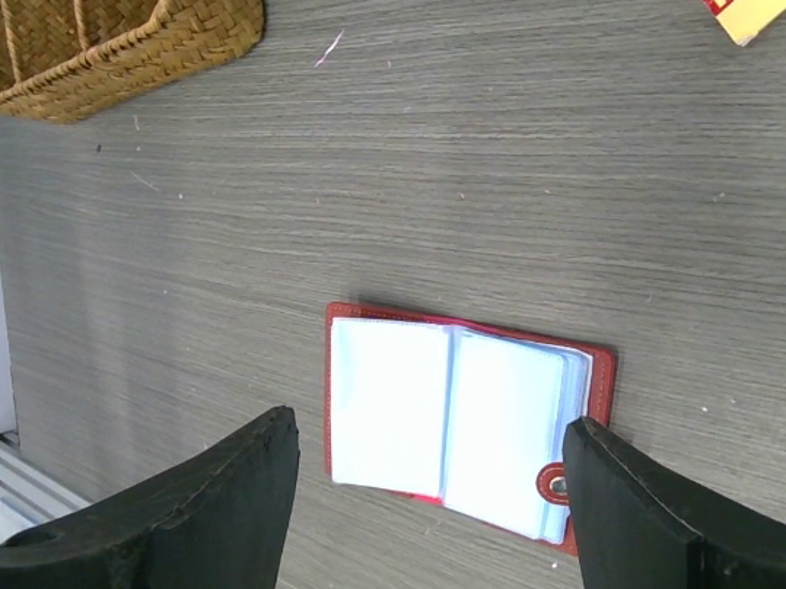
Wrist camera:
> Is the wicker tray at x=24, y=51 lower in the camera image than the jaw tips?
No.
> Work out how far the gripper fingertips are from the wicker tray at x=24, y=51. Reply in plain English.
0.434 m from the fingertips.
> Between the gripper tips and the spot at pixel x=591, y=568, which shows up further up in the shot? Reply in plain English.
In the shot, the gripper tips appear further up.
